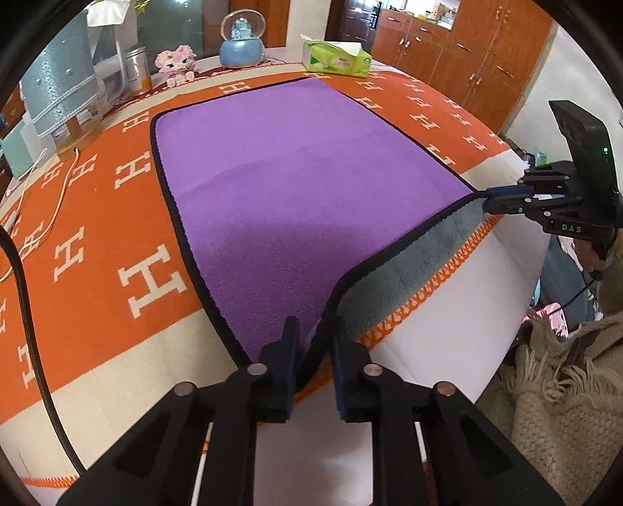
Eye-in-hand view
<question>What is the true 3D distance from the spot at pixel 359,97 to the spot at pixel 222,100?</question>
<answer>My estimate is 0.225m.</answer>
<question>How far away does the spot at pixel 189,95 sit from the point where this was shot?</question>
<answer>The spot at pixel 189,95 sits about 0.289m away.</answer>
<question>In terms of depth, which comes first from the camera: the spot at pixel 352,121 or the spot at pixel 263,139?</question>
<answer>The spot at pixel 263,139, I think.</answer>
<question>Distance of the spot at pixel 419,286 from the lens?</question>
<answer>The depth is 0.167m.</answer>
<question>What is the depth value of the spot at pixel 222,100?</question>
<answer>About 0.262m.</answer>
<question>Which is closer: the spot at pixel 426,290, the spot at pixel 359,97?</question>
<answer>Should be the spot at pixel 426,290.</answer>
